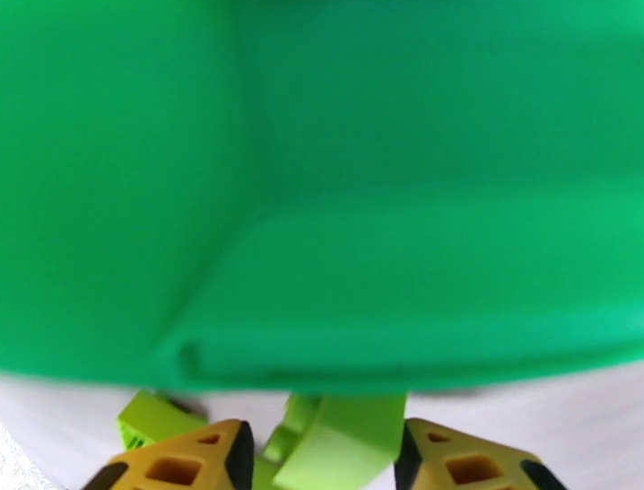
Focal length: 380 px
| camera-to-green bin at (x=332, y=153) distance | 3 in |
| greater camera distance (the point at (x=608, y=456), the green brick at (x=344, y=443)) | the point at (x=608, y=456) |
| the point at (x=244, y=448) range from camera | 3 in |
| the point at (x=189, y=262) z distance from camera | 2 in |
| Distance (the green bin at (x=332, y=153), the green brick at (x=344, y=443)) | 2 in |
